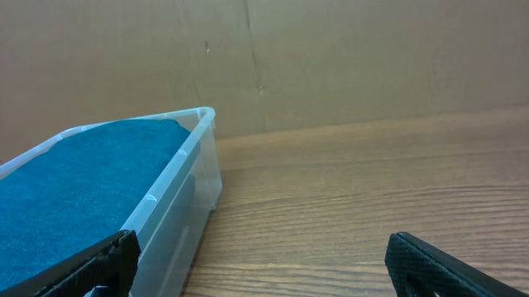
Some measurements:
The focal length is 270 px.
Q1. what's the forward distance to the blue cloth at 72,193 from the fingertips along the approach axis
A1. 151 mm

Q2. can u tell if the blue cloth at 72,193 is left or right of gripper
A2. left

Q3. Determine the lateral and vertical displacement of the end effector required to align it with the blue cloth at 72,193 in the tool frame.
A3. left: 193 mm, down: 83 mm

